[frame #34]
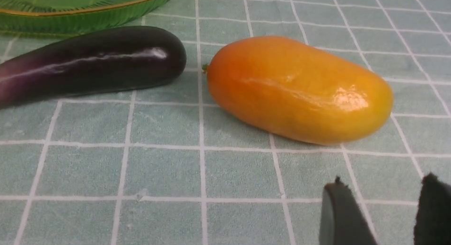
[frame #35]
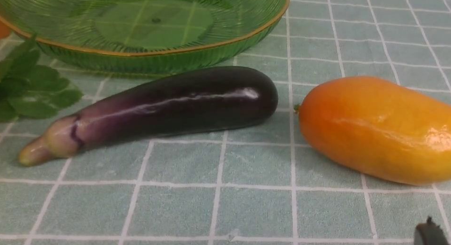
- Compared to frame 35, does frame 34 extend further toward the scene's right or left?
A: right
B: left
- A
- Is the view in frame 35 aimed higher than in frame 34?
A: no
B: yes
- B
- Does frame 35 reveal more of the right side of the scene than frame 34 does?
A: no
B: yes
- A
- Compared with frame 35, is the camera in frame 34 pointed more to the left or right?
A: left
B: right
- B
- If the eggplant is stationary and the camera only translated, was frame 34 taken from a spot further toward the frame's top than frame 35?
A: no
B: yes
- A
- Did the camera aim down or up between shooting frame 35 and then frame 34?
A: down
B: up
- A
